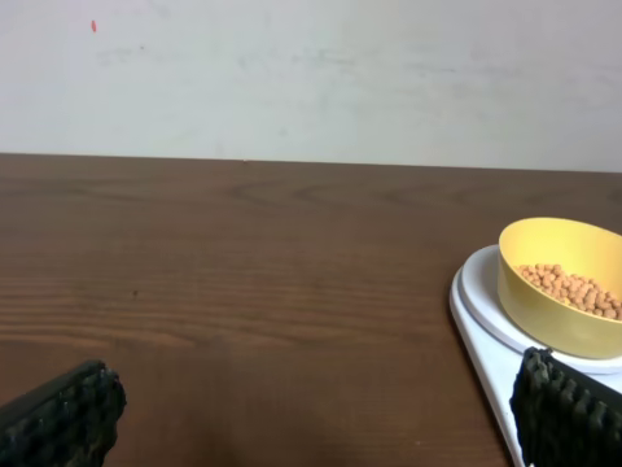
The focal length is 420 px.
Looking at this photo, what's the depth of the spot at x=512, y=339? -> about 29.1 centimeters
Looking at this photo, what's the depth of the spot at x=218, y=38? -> about 52.5 centimeters
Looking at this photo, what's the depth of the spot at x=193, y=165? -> about 58.3 centimeters
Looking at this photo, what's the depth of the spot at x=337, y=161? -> about 62.2 centimeters
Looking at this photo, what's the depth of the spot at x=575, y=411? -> about 7.7 centimeters
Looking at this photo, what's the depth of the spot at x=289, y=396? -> about 28.1 centimeters
